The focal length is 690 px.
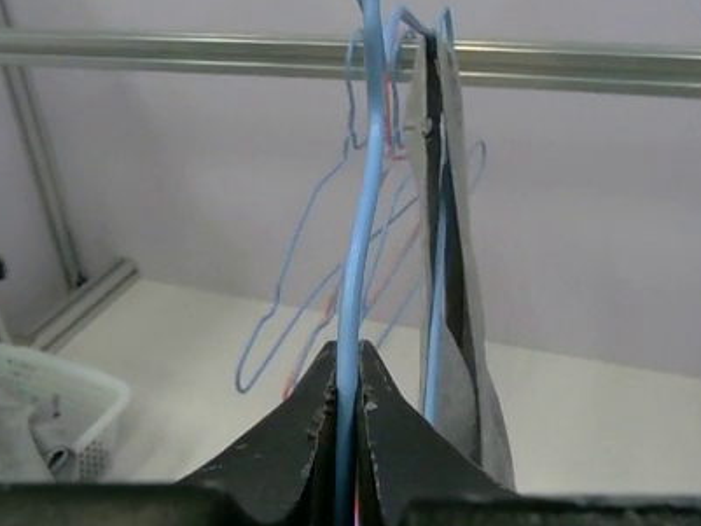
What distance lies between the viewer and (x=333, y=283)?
1.072m

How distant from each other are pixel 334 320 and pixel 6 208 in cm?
55.7

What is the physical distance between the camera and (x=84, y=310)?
1.115 m

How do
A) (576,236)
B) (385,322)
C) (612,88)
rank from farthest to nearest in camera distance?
(385,322), (576,236), (612,88)

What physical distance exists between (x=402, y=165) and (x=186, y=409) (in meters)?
0.441

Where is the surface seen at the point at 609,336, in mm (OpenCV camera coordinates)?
(360, 102, 945)

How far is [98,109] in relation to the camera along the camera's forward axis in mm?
1061

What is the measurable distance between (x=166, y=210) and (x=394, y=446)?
1081 millimetres

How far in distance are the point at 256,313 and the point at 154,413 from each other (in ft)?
0.815

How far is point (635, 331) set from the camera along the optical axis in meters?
0.928

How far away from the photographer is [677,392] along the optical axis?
0.908 metres

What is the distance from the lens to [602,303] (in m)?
0.924

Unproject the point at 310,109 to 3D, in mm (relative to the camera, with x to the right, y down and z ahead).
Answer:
(-54, -209, 932)

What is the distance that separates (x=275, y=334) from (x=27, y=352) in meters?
0.351

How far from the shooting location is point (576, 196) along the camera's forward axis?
86.1cm

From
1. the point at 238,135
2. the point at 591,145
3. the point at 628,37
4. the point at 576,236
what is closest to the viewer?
the point at 628,37

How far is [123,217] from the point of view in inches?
45.79

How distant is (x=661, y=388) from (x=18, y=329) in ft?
3.342

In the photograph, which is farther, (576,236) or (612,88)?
(576,236)

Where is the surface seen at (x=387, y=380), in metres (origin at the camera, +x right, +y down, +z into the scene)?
(0.006, 0.020, 0.116)

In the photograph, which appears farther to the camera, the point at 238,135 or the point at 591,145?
the point at 238,135

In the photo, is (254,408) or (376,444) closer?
(376,444)

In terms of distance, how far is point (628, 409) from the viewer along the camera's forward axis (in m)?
0.884
